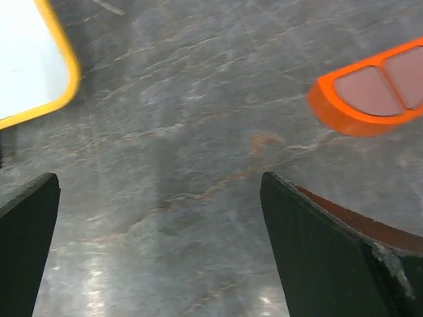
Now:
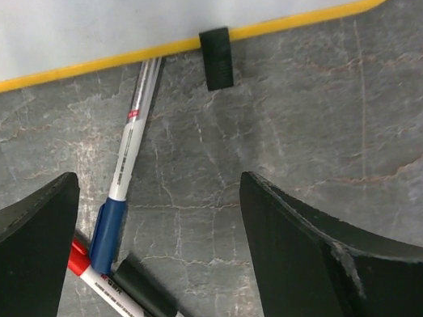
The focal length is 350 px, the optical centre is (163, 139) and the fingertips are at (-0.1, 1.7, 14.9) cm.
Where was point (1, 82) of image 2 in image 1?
out of view
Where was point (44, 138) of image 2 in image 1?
out of view
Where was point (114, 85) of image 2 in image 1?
out of view
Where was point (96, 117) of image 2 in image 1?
out of view
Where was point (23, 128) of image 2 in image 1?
out of view
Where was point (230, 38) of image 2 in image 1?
out of view
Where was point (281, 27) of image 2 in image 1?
[9, 123]
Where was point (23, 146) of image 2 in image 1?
out of view
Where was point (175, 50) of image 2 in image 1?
out of view
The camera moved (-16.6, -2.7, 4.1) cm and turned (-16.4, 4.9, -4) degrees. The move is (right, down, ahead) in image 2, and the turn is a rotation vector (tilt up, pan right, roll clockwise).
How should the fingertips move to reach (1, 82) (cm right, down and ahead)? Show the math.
Match in image 1: out of view, so can't triangulate
Estimated depth ≈ 17.2 cm
Right of the camera = (x − centre x) × depth ÷ focal length = (1 − 163) × 17.2 ÷ 350 = -8.0 cm
Down from the camera = (y − centre y) × depth ÷ focal length = (82 − 139) × 17.2 ÷ 350 = -2.8 cm
Offset = (right, down, depth) − fingertips = (-8.0, -2.8, 17.2) − (-0.1, 1.7, 14.9) = (-7.9, -4.5, 2.3) cm
Is that point where the fingertips would close? no
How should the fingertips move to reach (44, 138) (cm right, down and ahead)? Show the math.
Match in image 1: out of view, so can't triangulate
Estimated depth ≈ 20.0 cm
Right of the camera = (x − centre x) × depth ÷ focal length = (44 − 163) × 20.0 ÷ 350 = -6.8 cm
Down from the camera = (y − centre y) × depth ÷ focal length = (138 − 139) × 20.0 ÷ 350 = -0.1 cm
Offset = (right, down, depth) − fingertips = (-6.8, -0.1, 20.0) − (-0.1, 1.7, 14.9) = (-6.7, -1.8, 5.1) cm
Is that point where the fingertips would close? no
